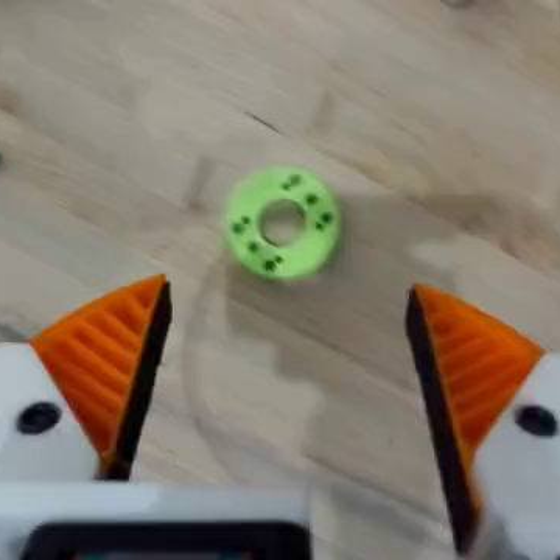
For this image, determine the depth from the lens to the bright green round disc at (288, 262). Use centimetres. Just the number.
43.9
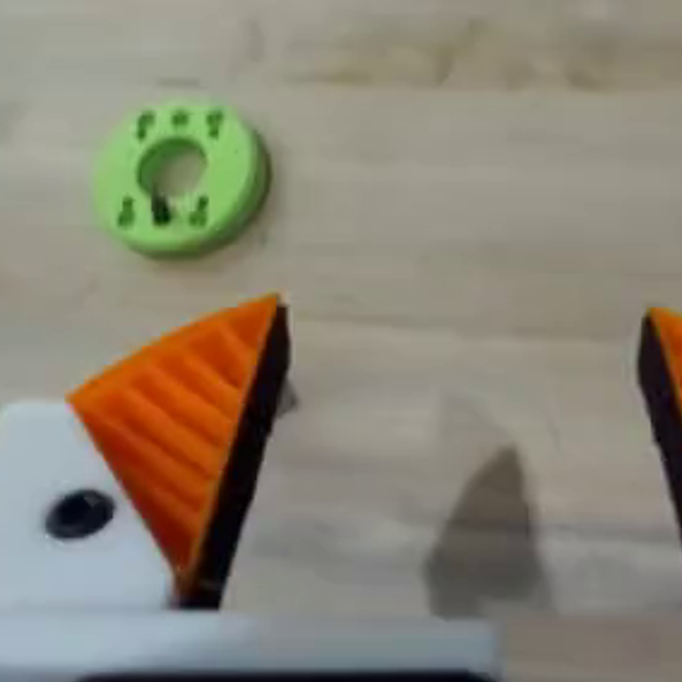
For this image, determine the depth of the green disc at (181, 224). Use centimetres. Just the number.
43.6
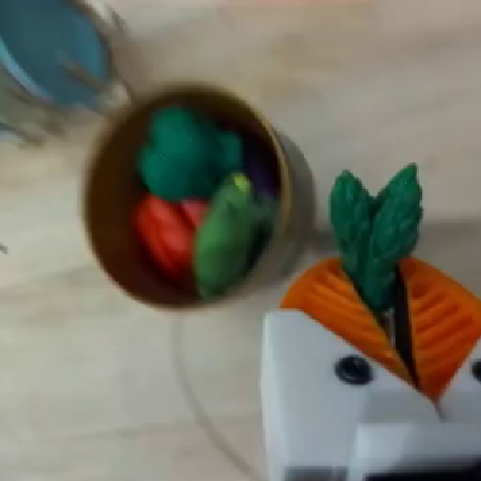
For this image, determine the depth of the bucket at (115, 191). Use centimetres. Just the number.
34.3
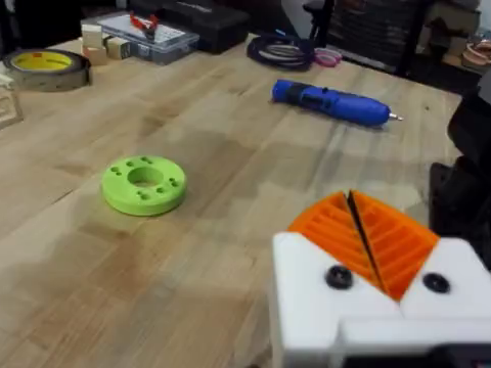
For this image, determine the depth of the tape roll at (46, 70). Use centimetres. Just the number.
57.8
